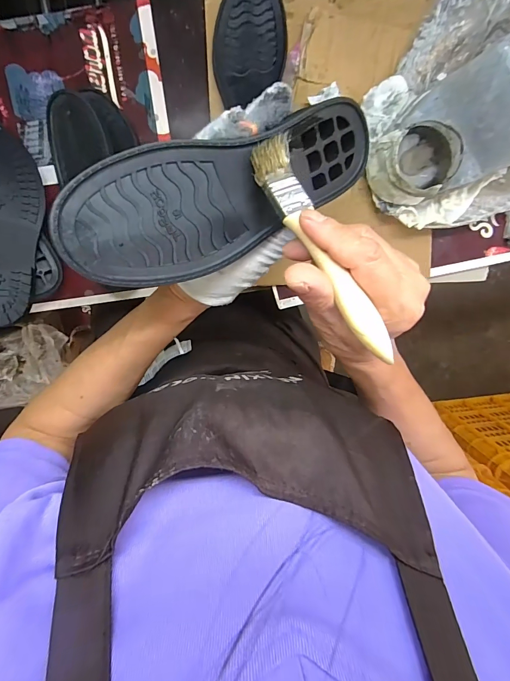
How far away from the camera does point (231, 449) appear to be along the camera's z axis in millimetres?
204

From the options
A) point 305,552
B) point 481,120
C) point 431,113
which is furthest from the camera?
point 431,113

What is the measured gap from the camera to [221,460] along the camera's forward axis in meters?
0.189

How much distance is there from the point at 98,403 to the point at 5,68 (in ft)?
1.289

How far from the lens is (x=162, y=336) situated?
0.984 feet

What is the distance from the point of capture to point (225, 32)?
0.340 meters

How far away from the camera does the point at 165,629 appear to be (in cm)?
16.3

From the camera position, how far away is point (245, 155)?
20.3 cm

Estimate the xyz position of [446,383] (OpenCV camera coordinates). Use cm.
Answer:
(68.8, 14.4, 132.1)

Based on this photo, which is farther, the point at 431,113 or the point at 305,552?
the point at 431,113

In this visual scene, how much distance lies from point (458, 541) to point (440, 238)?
335mm

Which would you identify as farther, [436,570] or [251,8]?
[251,8]

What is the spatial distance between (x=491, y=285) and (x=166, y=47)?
1.342 metres

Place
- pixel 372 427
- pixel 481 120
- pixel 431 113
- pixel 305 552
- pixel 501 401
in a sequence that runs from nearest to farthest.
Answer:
1. pixel 305 552
2. pixel 372 427
3. pixel 481 120
4. pixel 431 113
5. pixel 501 401

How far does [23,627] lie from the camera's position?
0.156m

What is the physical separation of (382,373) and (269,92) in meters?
0.211

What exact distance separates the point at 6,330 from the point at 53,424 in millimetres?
878

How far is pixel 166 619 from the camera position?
0.165 m

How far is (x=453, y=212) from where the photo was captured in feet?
1.288

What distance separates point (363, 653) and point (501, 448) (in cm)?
110.9

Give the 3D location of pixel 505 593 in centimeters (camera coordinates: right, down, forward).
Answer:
(13.2, 13.2, 20.7)

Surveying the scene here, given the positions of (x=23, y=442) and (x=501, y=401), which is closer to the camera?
(x=23, y=442)

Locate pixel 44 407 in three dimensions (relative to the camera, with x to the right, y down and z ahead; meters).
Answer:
(-0.185, 0.057, 0.304)
